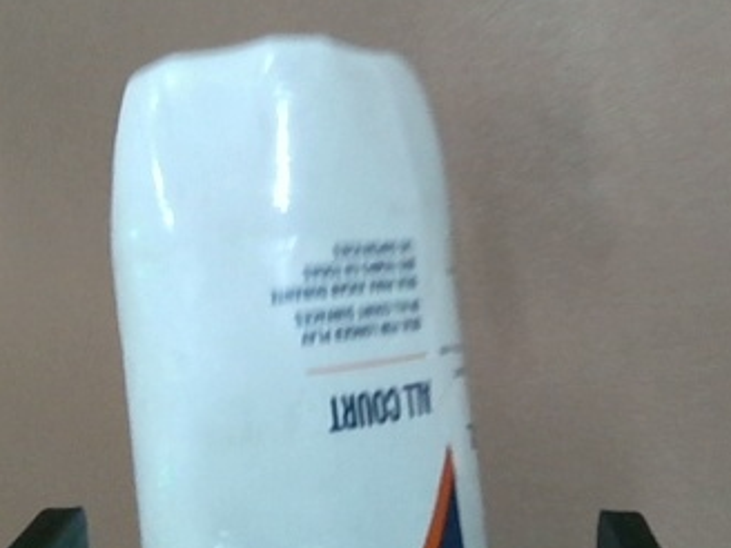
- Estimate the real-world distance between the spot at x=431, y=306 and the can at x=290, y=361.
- 1.2 inches
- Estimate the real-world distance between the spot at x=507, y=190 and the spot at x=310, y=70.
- 3.1 inches
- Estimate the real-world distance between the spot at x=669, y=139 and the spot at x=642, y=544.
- 4.4 inches
